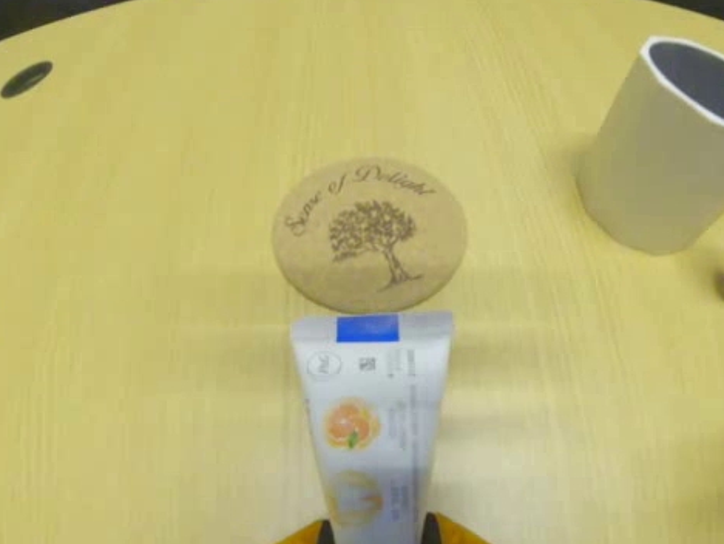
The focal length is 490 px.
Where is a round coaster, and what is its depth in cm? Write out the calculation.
Location: (368, 232)
Edges: (272, 235), (465, 235)
Span in pixels = 465 - 272 = 193 px
True span: about 11.2 cm
Distance from the camera = focal length * true span / span in pixels = 490 * 11.2 / 193 = 28.4 cm
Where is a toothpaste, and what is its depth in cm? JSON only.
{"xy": [382, 472], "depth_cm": 10.5}
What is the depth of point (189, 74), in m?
0.357
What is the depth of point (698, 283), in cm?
26.4
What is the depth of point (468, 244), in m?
0.277
